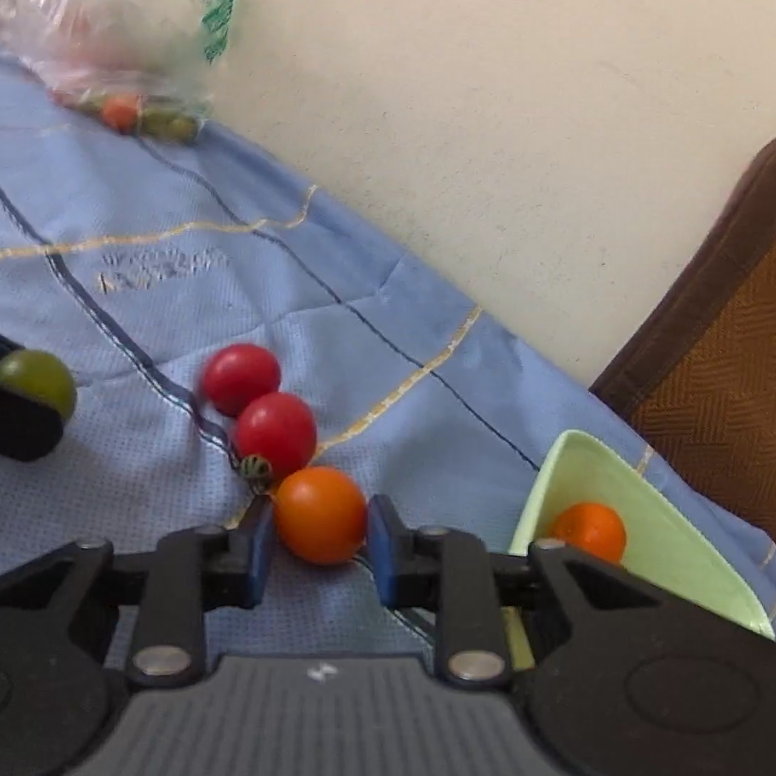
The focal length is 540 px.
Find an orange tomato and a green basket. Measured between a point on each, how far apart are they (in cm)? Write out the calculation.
Orange tomato: at (320, 509), depth ≈ 15.3 cm
Green basket: at (669, 554), depth ≈ 20.9 cm
Difference in the image plane ≈ 17.8 cm
Depth difference = 20.9 - 15.3 = 5.6 cm
Distance = sqrt(difference in the image plane^2 + depth difference^2) = sqrt(17.8^2 + 5.6^2) = 18.7 cm
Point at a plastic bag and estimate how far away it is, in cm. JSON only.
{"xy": [106, 8], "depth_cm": 34.1}
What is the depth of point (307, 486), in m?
0.157
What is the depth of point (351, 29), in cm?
36.4
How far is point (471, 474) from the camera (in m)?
0.247
